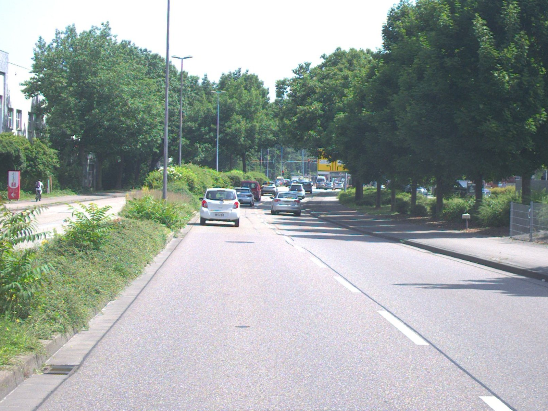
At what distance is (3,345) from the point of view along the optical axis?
8.71 m

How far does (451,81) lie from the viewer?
133 feet

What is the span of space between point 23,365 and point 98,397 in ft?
3.08

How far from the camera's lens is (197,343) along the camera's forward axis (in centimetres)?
1163

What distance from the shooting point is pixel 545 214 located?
37.3 metres

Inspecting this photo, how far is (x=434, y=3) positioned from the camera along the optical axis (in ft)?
152

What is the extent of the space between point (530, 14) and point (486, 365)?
93.5ft

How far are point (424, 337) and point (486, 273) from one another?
10.1 m

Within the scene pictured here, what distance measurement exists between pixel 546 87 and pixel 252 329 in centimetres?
2609

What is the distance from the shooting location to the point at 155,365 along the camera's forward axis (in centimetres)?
1019

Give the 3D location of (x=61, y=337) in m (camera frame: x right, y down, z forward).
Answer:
(-1.98, 1.21, 10.90)

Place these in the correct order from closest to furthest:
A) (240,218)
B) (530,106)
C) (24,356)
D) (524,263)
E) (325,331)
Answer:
1. (24,356)
2. (325,331)
3. (524,263)
4. (530,106)
5. (240,218)

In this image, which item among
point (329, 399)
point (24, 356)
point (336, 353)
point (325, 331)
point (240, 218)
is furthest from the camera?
point (240, 218)

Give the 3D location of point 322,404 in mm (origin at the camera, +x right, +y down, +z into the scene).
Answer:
(346, 1402, 8344)

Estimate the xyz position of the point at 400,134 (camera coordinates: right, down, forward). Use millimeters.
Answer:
(5004, -2772, 46316)

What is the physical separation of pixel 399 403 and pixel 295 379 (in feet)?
4.25

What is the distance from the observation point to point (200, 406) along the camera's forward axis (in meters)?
8.33

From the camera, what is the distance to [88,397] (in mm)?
8535

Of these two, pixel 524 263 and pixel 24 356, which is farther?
pixel 524 263

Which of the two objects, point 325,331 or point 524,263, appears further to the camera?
point 524,263

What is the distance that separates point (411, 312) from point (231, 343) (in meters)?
3.72

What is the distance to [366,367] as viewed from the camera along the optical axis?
10.1 m
